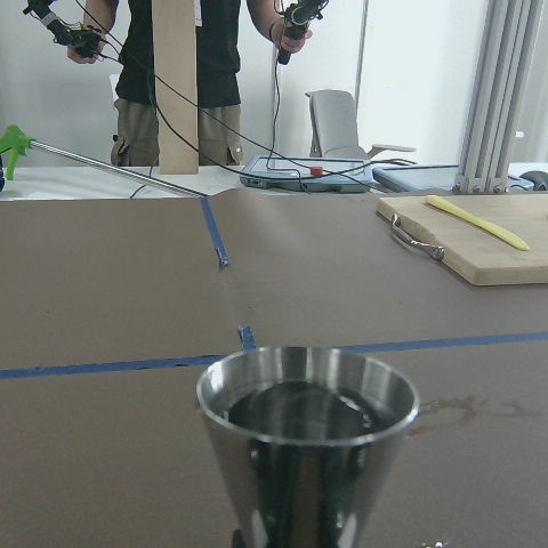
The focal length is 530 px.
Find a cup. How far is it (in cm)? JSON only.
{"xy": [306, 444], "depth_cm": 14.2}
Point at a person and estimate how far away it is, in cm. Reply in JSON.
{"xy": [222, 57], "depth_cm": 158.8}
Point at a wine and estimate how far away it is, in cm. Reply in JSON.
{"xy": [304, 409], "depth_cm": 18.5}
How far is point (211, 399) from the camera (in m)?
0.176
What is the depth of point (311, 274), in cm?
48.3
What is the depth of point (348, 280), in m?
0.475
